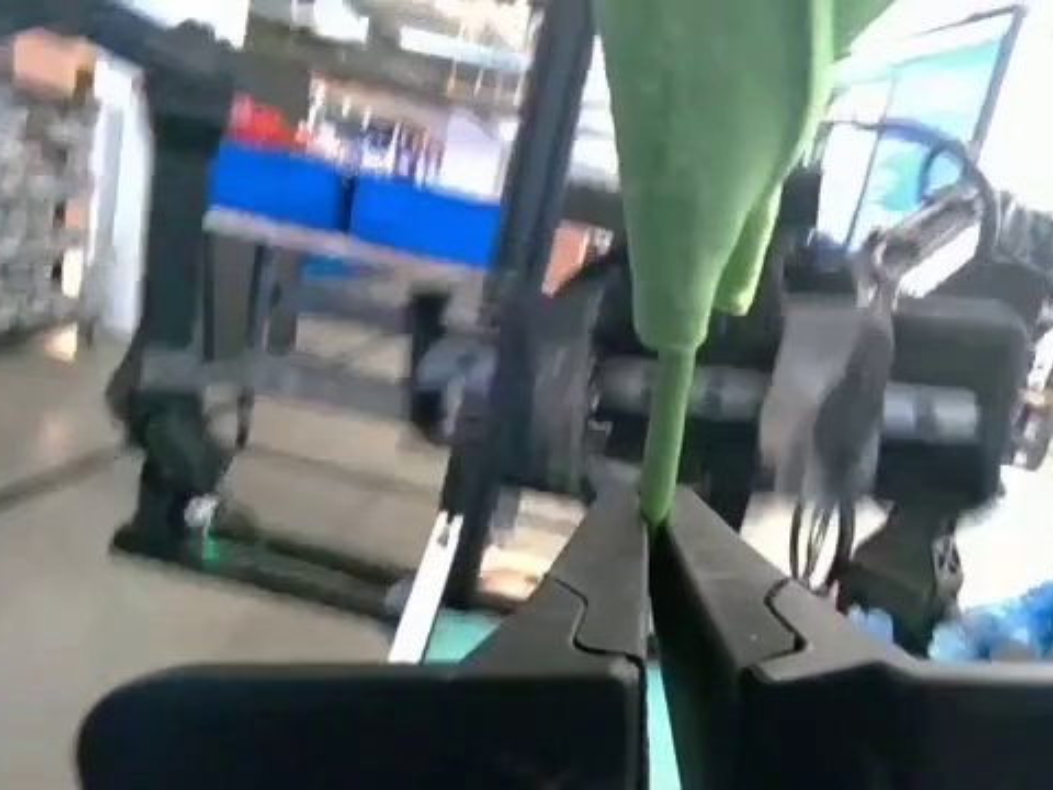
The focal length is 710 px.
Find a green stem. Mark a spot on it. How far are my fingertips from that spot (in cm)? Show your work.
Where the fingertips would meet: at (650, 518), depth ≈ 10.9 cm
Green stem: at (674, 360), depth ≈ 9.2 cm
Ahead = object depth - fingertip depth = 9.2 - 10.9 = -1.7 cm
Right of the fingertips ≈ 0.2 cm
Down from the fingertips ≈ -2.3 cm
Distance = √(ahead² + right² + down²) = √((-1.7)² + 0.2² + (-2.3)²) = 2.9 cm
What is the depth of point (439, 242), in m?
1.976
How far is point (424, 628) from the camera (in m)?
0.503
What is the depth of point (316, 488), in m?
2.585
